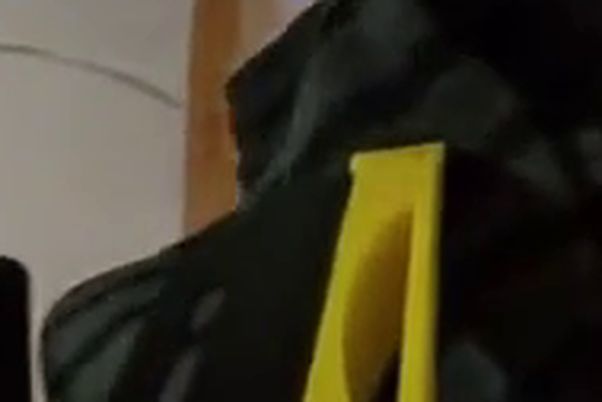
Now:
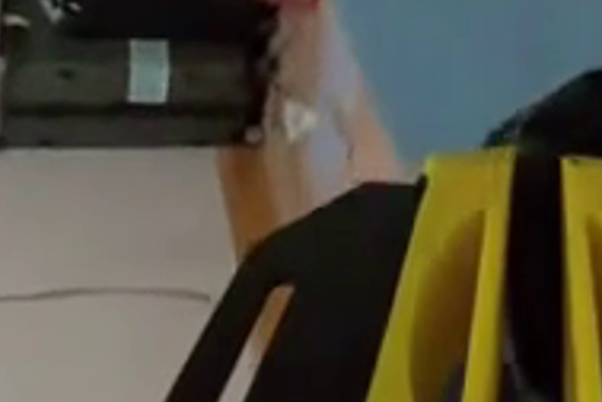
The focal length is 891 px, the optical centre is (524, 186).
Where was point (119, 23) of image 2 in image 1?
out of view
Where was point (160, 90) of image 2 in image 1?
out of view
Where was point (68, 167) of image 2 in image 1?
out of view
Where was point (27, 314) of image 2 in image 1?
out of view
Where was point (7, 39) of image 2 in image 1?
out of view
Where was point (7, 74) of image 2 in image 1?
out of view
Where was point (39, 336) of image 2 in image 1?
out of view
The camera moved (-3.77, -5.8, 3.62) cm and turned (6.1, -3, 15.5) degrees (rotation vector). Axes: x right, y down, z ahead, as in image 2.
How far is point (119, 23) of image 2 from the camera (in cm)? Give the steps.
Same point in image 1: out of view, so can't triangulate
Estimated depth ≈ 260.4 cm
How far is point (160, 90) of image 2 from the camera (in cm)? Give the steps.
Same point in image 1: out of view, so can't triangulate
Estimated depth ≈ 273.9 cm
